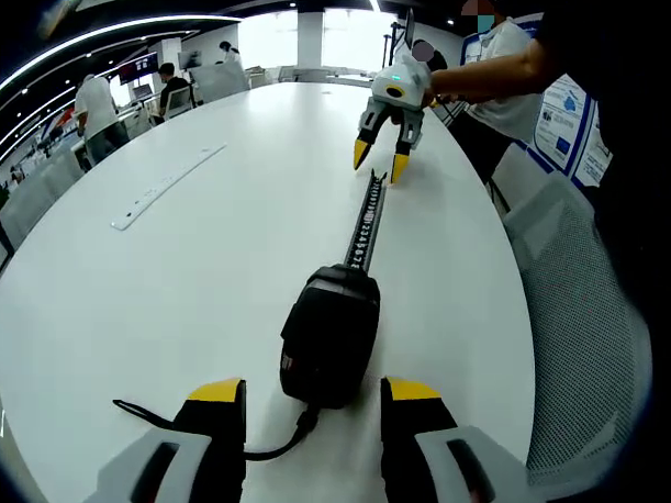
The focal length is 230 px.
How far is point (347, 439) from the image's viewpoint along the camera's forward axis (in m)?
0.13

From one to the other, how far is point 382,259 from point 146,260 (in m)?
0.28

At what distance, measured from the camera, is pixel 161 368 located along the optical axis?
0.461 feet

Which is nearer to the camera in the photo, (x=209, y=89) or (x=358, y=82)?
(x=209, y=89)

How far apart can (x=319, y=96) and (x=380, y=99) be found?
0.83 meters

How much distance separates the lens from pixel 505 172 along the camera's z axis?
1911mm

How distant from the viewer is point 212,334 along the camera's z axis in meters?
0.17

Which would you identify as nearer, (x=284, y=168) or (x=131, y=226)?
(x=131, y=226)

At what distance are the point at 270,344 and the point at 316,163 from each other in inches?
12.65

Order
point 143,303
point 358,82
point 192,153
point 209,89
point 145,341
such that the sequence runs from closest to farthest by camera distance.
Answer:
point 145,341 < point 143,303 < point 192,153 < point 209,89 < point 358,82

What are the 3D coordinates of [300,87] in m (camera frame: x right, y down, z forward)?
(-0.207, -1.057, 1.209)

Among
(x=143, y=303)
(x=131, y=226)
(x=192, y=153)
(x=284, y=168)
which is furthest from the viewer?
(x=192, y=153)

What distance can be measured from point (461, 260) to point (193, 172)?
45.9 centimetres

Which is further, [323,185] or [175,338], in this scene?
[323,185]

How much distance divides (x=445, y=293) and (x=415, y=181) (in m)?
0.23

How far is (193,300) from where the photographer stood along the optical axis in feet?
0.63

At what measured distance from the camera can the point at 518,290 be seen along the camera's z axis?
9.32 inches

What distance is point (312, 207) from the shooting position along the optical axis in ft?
0.99

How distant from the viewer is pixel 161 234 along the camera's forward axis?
0.25 metres

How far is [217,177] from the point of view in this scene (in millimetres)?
346

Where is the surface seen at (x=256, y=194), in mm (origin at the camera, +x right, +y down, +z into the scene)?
(-112, -82, 312)

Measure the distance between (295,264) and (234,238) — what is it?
0.272ft

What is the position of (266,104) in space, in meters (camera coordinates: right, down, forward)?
(-0.267, -0.594, 0.771)
